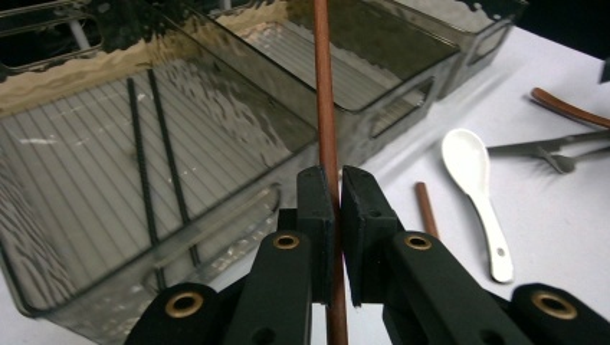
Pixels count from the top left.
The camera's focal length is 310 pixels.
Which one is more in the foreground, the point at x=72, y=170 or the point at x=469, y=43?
point at x=72, y=170
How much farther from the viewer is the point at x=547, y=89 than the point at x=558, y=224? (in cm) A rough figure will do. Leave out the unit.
13
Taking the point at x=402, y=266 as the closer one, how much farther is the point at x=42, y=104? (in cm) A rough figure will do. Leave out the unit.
22
